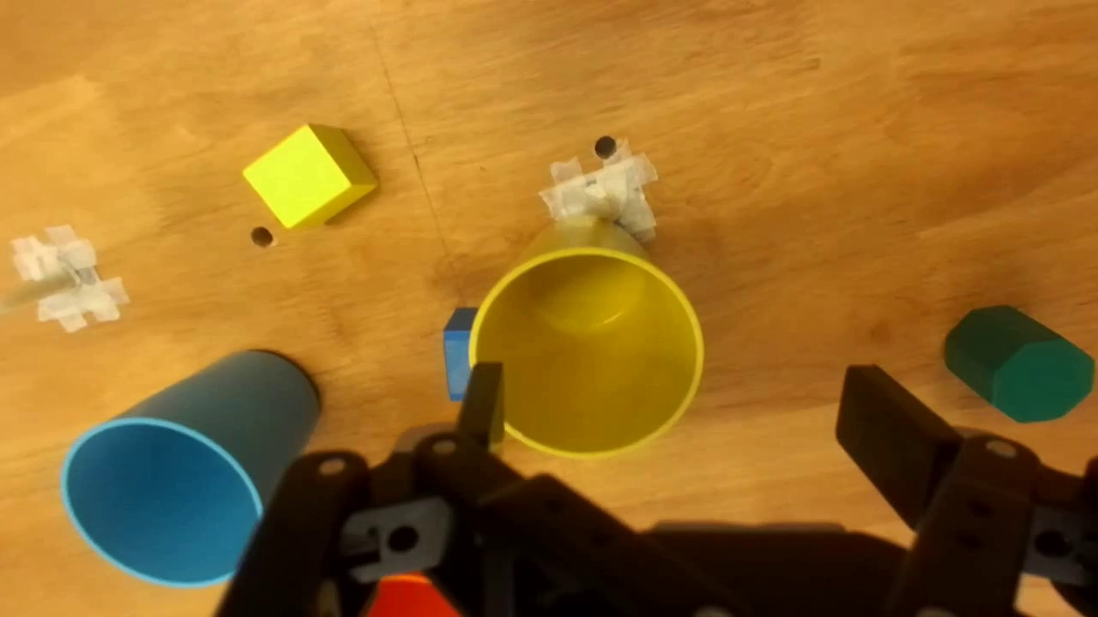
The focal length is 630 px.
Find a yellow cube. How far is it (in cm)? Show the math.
Location: (310, 176)
Edges: (268, 206), (353, 147)
Size in pixels = sqrt((353 - 268)**2 + (206 - 147)**2) = 103 px
Actual size ~ 4.1 cm
Distance = focal length * actual size / size in pixels = 630 * 4.1 / 103 = 25.1 cm
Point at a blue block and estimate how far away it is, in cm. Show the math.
Location: (451, 341)
Edges: (451, 399), (462, 307)
Size in pixels = sqrt((462 - 451)**2 + (399 - 307)**2) = 93 px
Actual size ~ 4.2 cm
Distance = focal length * actual size / size in pixels = 630 * 4.2 / 93 = 28.5 cm
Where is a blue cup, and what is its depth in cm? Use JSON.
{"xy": [173, 470], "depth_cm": 28.8}
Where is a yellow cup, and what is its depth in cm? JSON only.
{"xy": [588, 328], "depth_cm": 28.7}
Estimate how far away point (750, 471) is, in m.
0.32
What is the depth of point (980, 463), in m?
0.11
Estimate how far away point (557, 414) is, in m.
0.24
